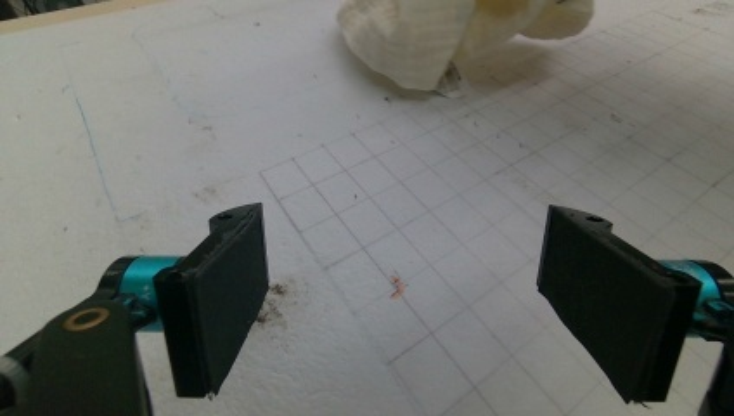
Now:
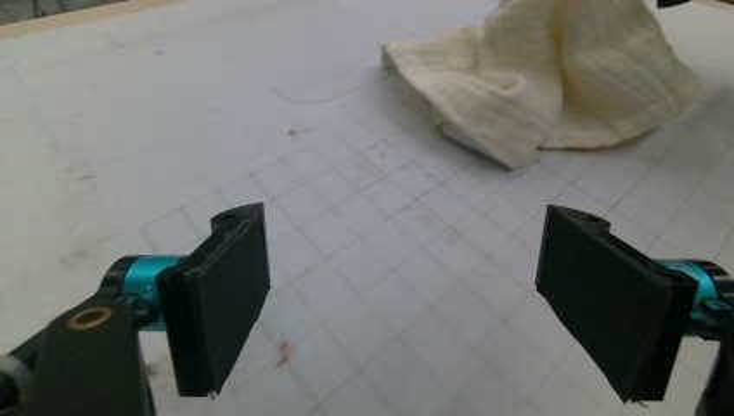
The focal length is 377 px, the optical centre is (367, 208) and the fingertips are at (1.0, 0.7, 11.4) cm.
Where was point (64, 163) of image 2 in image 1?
[187, 116]
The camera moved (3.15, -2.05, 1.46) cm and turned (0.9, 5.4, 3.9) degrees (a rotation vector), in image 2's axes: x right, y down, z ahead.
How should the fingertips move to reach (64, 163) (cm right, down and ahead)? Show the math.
Match in image 1: (187, 116)
Lens distortion: small
With the camera's turn undone = (187, 116) rotated by (-0.9, -5.4, -3.9) degrees = (136, 132)
Shift in x = 136 − 64 = 72 px
Pixels from centre = 136 − 367 = -231 px
Depth = (focal length × move right − pixels from centre × move ahead) / shift = (377 × 3.15 − (-231) × 1.46) / 72 = (1187.55 − (-337.26)) / 72 = 1524.81 / 72 = 21.2 cm
Right of the camera ≈ -17.2 cm
Down from the camera ≈ -2.5 cm
From the fingertips = (right, down, depth) − fingertips = (-17.2, -2.5, 21.2) − (1.0, 0.7, 11.4) = (-18.2, -3.2, 9.8) cm
Is that point where the fingertips would close? no
